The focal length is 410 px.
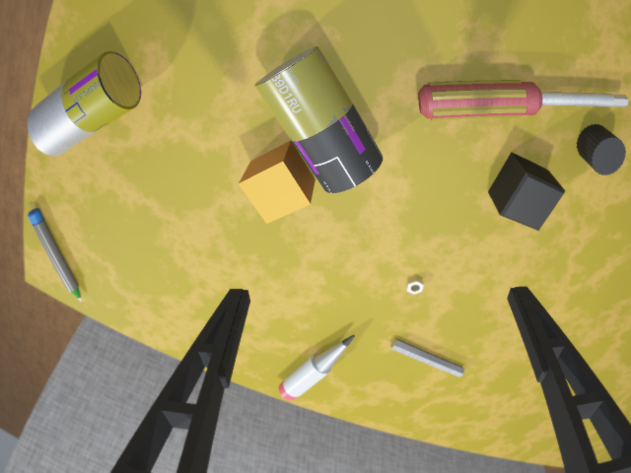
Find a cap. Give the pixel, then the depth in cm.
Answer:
[600, 149], 16.8 cm

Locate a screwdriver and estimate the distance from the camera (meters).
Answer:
(500, 100), 0.165 meters

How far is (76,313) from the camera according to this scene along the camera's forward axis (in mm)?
1602

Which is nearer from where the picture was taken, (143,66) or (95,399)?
(143,66)

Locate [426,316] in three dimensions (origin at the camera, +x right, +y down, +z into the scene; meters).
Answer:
(0.077, 0.056, 0.273)

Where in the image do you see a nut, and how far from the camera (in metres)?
(414, 288), 0.255 metres

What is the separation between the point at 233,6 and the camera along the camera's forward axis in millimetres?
167

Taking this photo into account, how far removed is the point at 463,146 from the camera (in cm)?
19.8

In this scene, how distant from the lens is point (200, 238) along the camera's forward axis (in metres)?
0.250

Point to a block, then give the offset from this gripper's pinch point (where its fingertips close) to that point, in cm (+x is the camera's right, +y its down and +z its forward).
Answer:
(278, 182), offset (-4.1, -4.6, 5.2)

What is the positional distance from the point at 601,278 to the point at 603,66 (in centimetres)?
15.4

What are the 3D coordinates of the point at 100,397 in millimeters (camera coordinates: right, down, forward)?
(-330, 243, 528)

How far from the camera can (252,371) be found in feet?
1.077

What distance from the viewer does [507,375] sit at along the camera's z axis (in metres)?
0.310

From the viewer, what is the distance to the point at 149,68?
188 millimetres

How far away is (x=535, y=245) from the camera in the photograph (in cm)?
22.9

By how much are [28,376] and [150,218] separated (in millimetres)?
2735

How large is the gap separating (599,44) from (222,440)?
26.24 inches

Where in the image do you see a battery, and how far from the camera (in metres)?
(320, 120), 0.165 metres

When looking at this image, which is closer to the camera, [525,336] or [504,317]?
[525,336]

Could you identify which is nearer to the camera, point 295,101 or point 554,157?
point 295,101

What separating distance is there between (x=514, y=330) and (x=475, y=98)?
0.189m

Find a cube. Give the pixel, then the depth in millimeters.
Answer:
(525, 191), 180 millimeters
